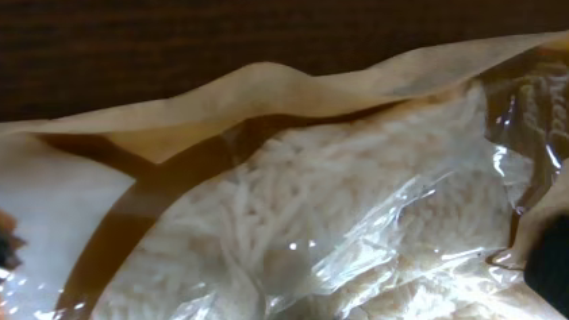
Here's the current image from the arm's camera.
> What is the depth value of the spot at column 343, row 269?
Somewhere near 9.9 cm.
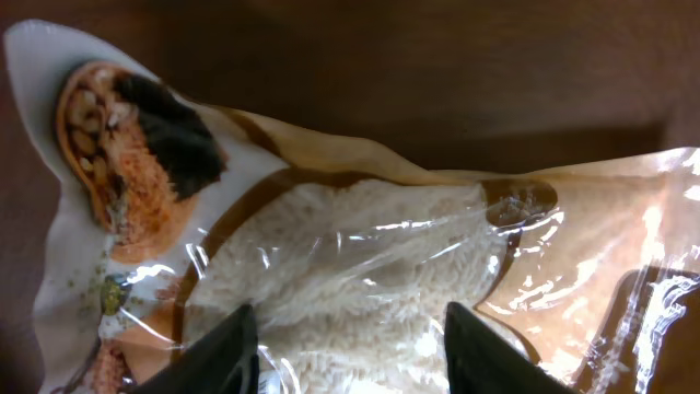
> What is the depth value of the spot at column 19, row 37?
Somewhere near 8.2 cm.
